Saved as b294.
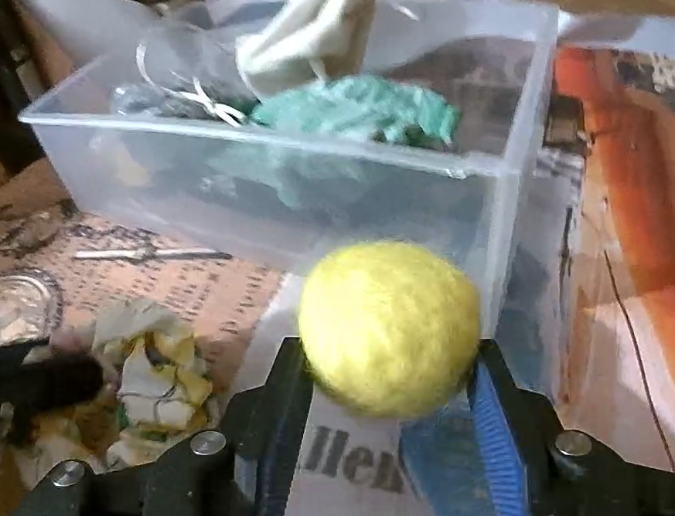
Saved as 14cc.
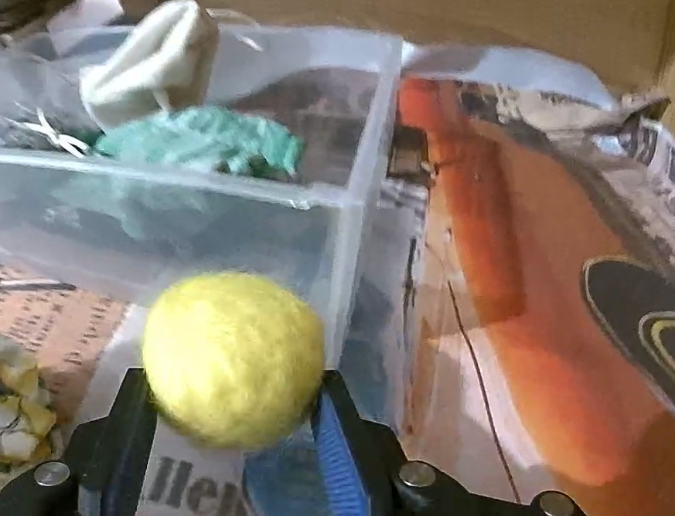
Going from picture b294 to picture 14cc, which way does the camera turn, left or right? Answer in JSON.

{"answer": "right"}

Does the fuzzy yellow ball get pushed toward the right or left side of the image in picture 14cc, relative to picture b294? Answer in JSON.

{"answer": "left"}

